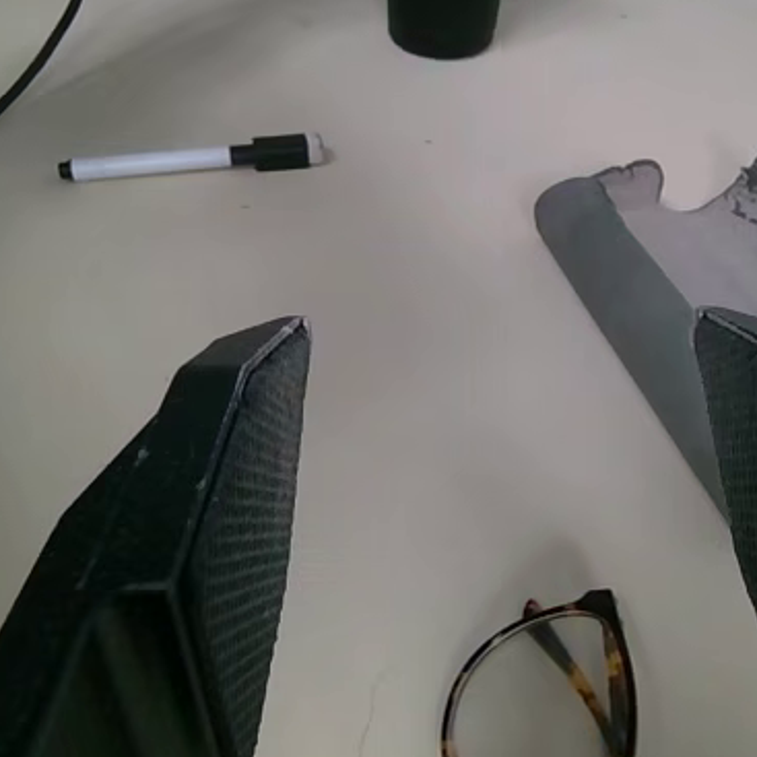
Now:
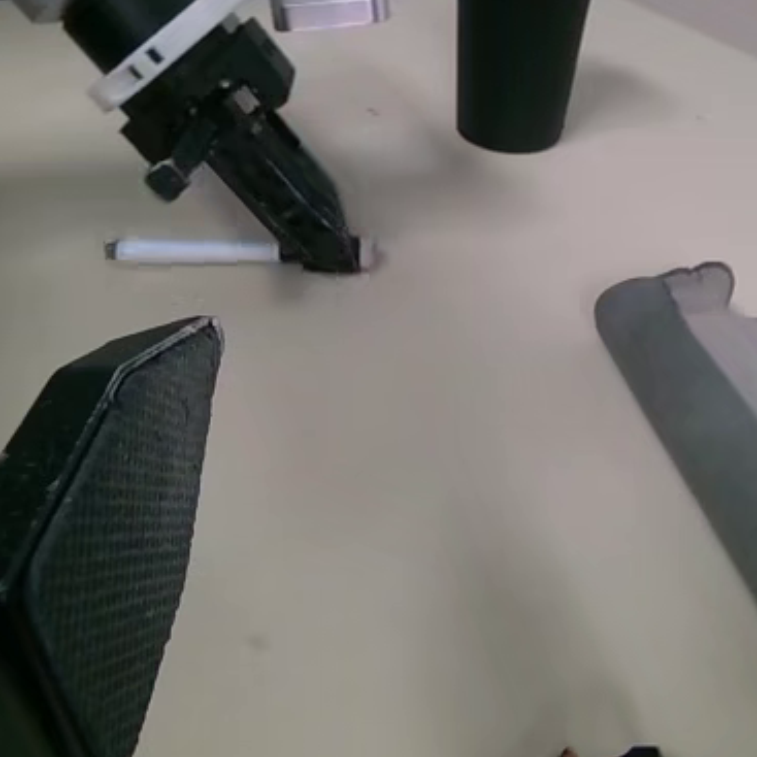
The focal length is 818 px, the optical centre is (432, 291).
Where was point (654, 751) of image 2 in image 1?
[607, 593]
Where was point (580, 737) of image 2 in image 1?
[542, 589]
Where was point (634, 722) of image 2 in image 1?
[589, 571]
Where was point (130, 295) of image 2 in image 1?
[85, 219]
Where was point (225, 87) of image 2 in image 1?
moved
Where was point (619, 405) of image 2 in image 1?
[562, 298]
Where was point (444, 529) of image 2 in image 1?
[409, 419]
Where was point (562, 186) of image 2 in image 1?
[497, 91]
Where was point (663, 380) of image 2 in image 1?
[601, 273]
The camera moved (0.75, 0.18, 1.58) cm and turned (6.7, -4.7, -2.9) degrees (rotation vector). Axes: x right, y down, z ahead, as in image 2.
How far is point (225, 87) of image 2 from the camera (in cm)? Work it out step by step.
Same point in image 1: it moved, so can't triangulate
Depth ≈ 28.6 cm
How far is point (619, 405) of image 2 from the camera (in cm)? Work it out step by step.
Same point in image 1: (562, 298)
Lens distortion: small
With the camera's turn undone = (562, 298) rotated by (-6.7, 4.7, 2.9) degrees = (630, 404)
Parallax in x = 630 - 619 = 11 px
Pixels from centre = 630 - 432 = 198 px
Depth = (focal length * move right - pixels from centre * move ahead) / parallax = (818 * 0.75 - 198 * 1.58) / 11 = (613.5 - 312.84) / 11 = 300.66 / 11 = 27.3 cm
